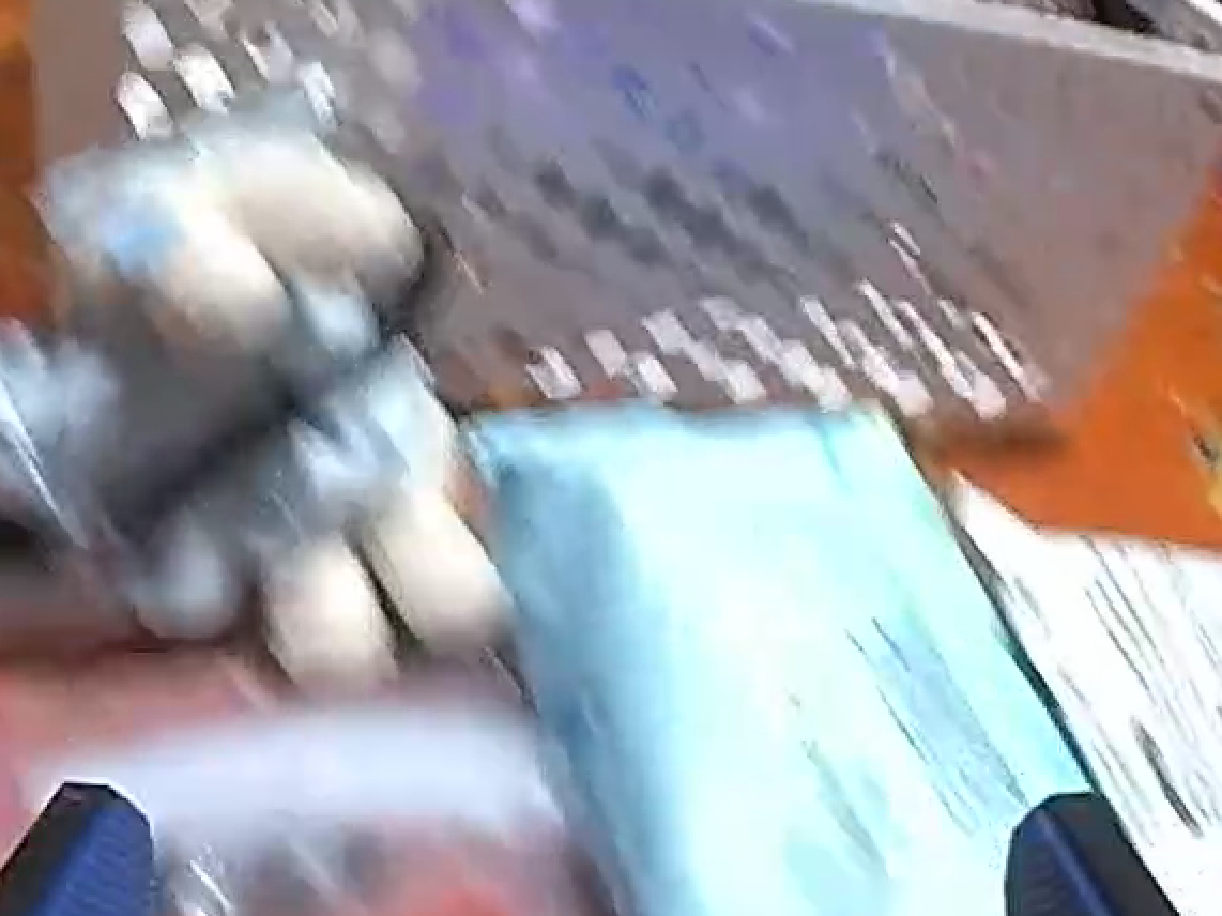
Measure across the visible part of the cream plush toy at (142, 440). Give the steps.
Physical size ≈ 8.5 cm
Opposite edges: (79, 159), (188, 639)
Size in pixels = √((188 − 79)² + (639 − 159)²) = 492 px
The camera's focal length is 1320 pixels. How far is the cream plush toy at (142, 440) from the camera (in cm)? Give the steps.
Distance = focal length × physical size / size in pixels = 1320 × 8.5 / 492 = 22.8 cm
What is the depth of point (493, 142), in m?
0.249
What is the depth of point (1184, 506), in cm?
34.8
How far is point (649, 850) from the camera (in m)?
0.192
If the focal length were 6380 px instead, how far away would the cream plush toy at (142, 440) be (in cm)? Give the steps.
Distance = focal length × physical size / size in pixels = 6380 × 8.5 / 492 = 110.2 cm
